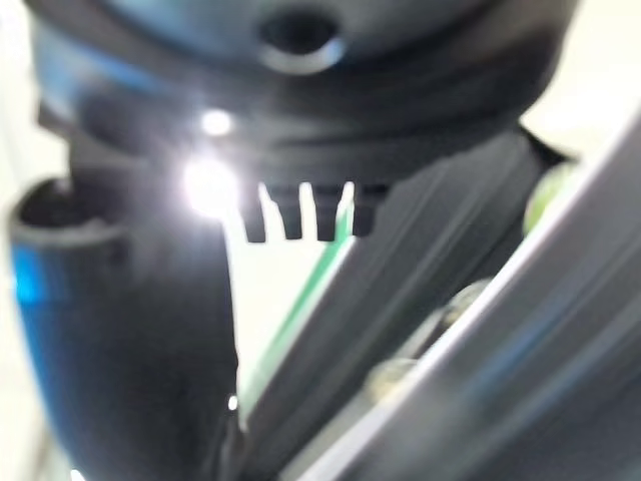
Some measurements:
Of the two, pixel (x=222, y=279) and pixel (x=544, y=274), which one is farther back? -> Pixel (x=544, y=274)
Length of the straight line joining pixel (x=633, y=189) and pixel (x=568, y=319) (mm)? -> 65mm
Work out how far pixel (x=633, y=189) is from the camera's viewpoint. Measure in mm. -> 128mm
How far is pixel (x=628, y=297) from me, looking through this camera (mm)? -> 142mm
